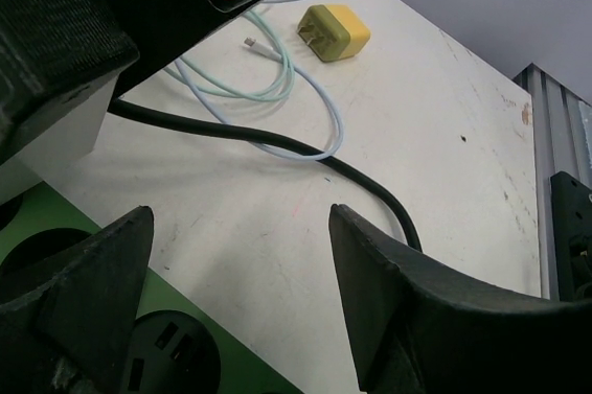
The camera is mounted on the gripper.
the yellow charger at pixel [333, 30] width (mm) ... 53
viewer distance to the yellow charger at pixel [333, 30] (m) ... 0.309
